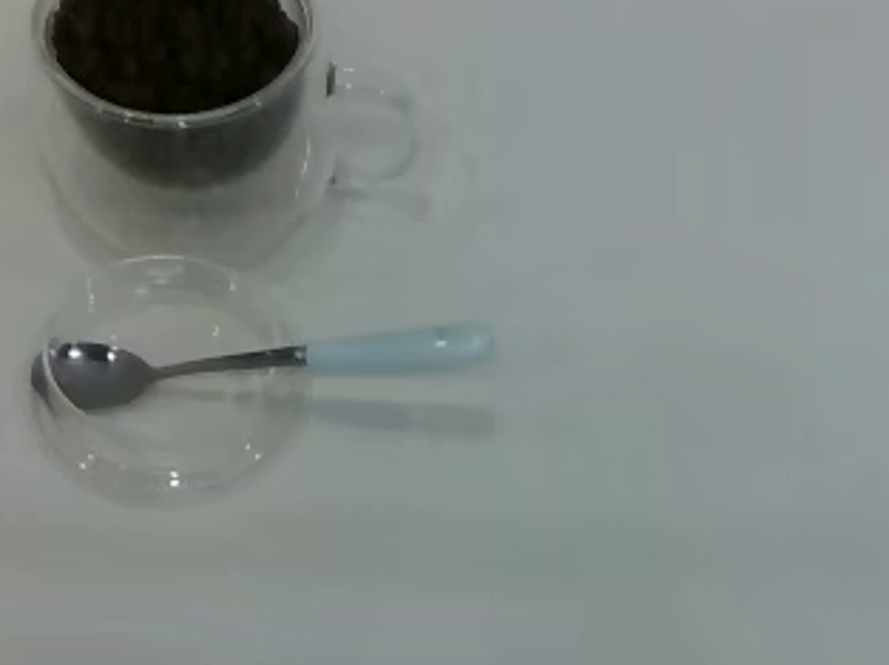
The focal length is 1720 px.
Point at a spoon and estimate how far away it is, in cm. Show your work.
Location: (100, 376)
Edge pixels: (32, 378), (483, 358)
Size in the image = √((483 - 32)² + (378 - 358)²) = 451 px
Real size ≈ 14.5 cm
Distance from the camera = focal length · real size / size in the image = 1720 · 14.5 / 451 = 55.3 cm
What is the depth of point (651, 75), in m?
0.640
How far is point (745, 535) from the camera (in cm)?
54.3
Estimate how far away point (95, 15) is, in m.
0.530
